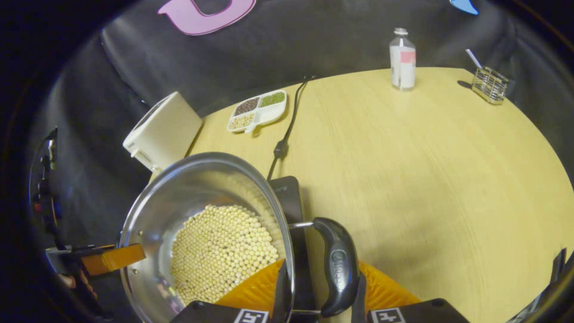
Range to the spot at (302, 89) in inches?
The camera is separated from the spot at (302, 89) by 21.3in.

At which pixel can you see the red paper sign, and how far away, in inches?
No red paper sign in view, so I can't say.

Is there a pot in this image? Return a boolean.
True

